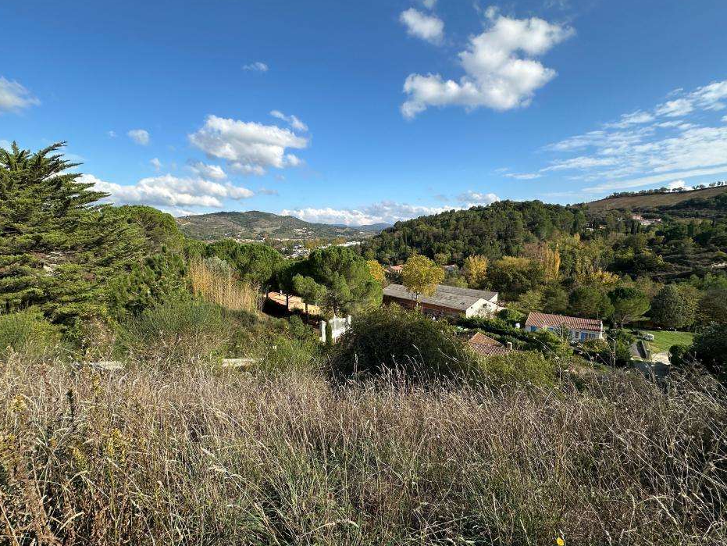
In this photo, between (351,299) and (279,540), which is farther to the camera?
(351,299)

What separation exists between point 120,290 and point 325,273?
9.33m

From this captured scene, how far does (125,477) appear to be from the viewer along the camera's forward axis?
1297mm

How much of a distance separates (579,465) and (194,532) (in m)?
2.41

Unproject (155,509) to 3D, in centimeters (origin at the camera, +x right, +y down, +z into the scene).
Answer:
(-92, 104, 135)

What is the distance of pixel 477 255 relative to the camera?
164 ft

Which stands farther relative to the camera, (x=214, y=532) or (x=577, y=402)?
(x=577, y=402)

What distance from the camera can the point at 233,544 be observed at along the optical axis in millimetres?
1418

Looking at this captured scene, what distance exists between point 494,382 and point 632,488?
331cm

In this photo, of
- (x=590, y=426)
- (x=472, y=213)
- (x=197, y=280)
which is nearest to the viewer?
(x=590, y=426)

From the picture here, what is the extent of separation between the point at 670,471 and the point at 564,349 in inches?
356

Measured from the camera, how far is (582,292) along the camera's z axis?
28.2 metres

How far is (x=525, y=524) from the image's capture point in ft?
5.10

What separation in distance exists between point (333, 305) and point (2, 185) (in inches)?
516

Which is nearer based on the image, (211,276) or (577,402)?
(577,402)

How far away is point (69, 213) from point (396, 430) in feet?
47.1

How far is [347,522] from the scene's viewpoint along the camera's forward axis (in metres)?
1.39

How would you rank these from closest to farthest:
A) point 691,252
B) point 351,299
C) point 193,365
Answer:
point 193,365 → point 351,299 → point 691,252

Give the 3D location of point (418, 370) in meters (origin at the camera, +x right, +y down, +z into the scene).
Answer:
(1.04, 1.85, 5.88)

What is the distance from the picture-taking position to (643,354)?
1892cm

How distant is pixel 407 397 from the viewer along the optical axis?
129 inches

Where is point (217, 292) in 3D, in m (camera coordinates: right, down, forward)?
(-5.91, 0.81, 12.41)

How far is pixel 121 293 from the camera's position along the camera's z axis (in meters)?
9.04
